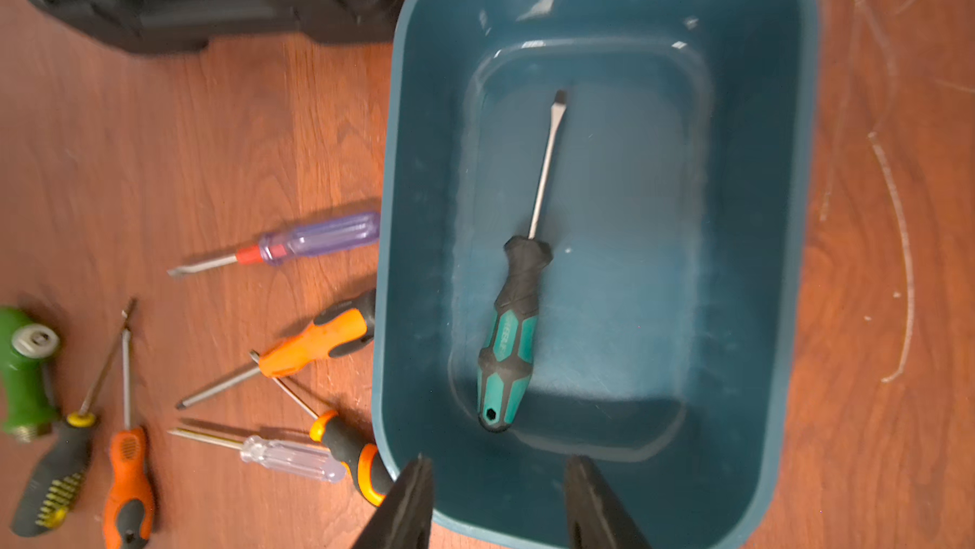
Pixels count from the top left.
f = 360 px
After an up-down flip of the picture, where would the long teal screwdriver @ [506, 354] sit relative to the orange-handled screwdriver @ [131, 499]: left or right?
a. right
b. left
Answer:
a. right
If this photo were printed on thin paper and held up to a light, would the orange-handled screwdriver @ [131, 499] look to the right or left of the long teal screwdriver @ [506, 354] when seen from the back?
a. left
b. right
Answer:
b. right
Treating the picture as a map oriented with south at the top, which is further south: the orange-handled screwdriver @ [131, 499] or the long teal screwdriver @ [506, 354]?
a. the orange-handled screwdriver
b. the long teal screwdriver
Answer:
b. the long teal screwdriver
